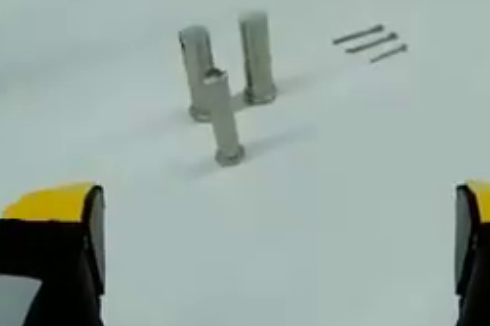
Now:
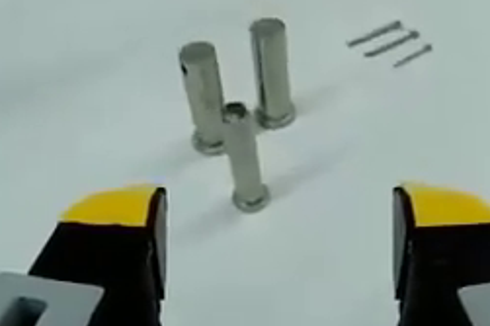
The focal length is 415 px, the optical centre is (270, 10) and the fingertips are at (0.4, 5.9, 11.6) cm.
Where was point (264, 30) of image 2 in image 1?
[250, 20]
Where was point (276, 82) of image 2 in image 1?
[260, 66]
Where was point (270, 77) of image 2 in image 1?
[255, 61]
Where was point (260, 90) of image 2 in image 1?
[247, 73]
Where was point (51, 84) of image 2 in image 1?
[71, 66]
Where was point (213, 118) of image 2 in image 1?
[204, 89]
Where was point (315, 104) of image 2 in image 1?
[295, 87]
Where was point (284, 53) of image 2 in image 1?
[266, 41]
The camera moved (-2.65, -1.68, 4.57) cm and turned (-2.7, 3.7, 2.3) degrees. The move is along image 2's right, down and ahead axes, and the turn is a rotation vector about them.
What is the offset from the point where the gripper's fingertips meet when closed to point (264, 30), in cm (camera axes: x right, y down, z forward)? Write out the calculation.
Match in image 1: (250, 20)
Lens distortion: small
Corrected for the turn = (250, 20) rotated by (2.7, -3.7, -2.3) degrees = (223, 2)
Parallax in x = 223 − 264 = -41 px
Pixels from centre = 223 − 270 = -47 px
Depth = (focal length × move right − pixels from centre × move ahead) / parallax = (415 × (-2.65) − (-47) × 4.57) / (-41) = (-1099.75 − (-214.79)) / (-41) = -884.96 / (-41) = 21.6 cm
Right of the camera = (x − centre x) × depth / focal length = (264 − 270) × 21.6 / 415 = -0.3 cm
Down from the camera = (y − centre y) × depth / focal length = (30 − 10) × 21.6 / 415 = 1.0 cm
Offset = (right, down, depth) − fingertips = (-0.3, 1.0, 21.6) − (0.4, 5.9, 11.6) = (-0.7, -4.9, 10.0) cm
Is that point where the fingertips would close? no
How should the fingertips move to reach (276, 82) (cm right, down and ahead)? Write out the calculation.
Match in image 1: (260, 66)
Lens distortion: small
Corrected for the turn = (260, 66) rotated by (2.7, -3.7, -2.3) degrees = (235, 47)
Parallax in x = 235 − 276 = -41 px
Pixels from centre = 235 − 270 = -35 px
Depth = (focal length × move right − pixels from centre × move ahead) / parallax = (415 × (-2.65) − (-35) × 4.57) / (-41) = (-1099.75 − (-159.95)) / (-41) = -939.8 / (-41) = 22.9 cm
Right of the camera = (x − centre x) × depth / focal length = (276 − 270) × 22.9 / 415 = 0.3 cm
Down from the camera = (y − centre y) × depth / focal length = (82 − 10) × 22.9 / 415 = 4.0 cm
Offset = (right, down, depth) − fingertips = (0.3, 4.0, 22.9) − (0.4, 5.9, 11.6) = (-0.1, -1.9, 11.3) cm
Is that point where the fingertips would close? no
